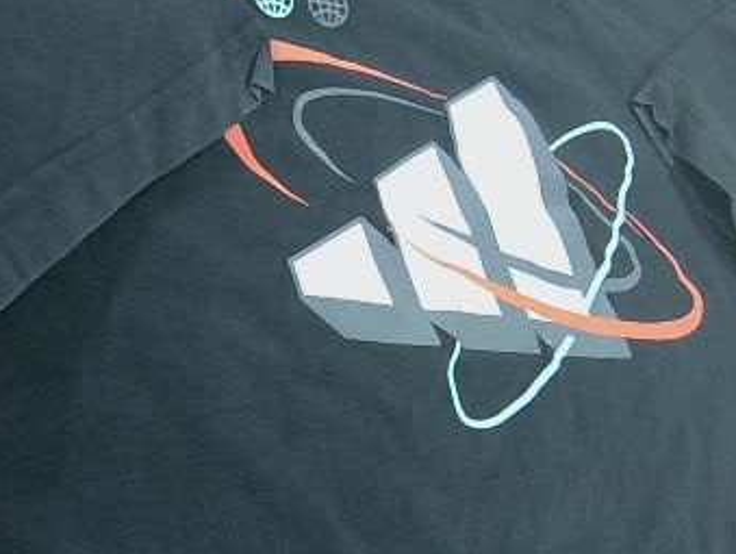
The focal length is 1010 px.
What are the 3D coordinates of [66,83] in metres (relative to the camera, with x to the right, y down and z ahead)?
(-0.086, -0.055, 0.283)

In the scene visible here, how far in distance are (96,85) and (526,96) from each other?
0.202 m

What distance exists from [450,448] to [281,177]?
4.47 inches

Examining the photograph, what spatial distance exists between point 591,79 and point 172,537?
28.2 centimetres

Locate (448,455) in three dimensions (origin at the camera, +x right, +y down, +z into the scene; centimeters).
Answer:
(2.8, 6.3, 36.2)

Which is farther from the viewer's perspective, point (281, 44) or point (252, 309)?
point (281, 44)

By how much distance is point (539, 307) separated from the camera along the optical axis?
409mm

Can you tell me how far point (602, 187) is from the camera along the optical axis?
44.9 centimetres

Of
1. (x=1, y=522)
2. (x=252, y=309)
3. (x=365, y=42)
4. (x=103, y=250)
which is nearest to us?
(x=1, y=522)

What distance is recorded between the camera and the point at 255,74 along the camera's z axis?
0.337 m

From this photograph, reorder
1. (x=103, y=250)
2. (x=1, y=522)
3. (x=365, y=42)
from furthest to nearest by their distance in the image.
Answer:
(x=365, y=42) > (x=103, y=250) > (x=1, y=522)

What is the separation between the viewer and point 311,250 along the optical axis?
34.7 centimetres

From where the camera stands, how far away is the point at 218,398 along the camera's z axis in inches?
12.24

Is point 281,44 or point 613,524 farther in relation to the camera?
point 613,524

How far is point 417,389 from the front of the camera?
36.2 centimetres

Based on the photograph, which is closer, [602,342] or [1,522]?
[1,522]

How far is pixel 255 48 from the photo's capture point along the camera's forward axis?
1.109 feet

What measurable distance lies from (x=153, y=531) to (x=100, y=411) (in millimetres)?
38

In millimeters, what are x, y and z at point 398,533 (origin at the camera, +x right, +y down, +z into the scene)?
(10, 86, 340)

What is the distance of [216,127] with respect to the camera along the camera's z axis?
1.064 feet

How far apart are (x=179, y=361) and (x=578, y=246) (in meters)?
0.195

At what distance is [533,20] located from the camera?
0.443 metres

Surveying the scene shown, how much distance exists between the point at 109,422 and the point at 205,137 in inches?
3.79
